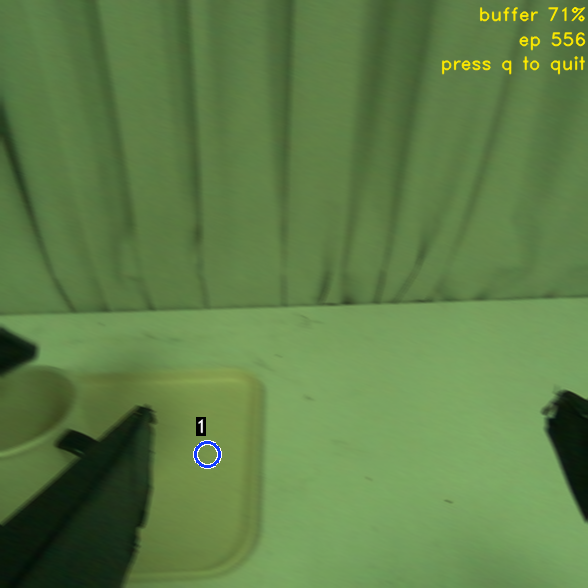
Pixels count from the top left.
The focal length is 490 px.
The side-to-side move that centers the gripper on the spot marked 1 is 83 mm to the left.
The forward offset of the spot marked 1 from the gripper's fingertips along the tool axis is 225 mm.
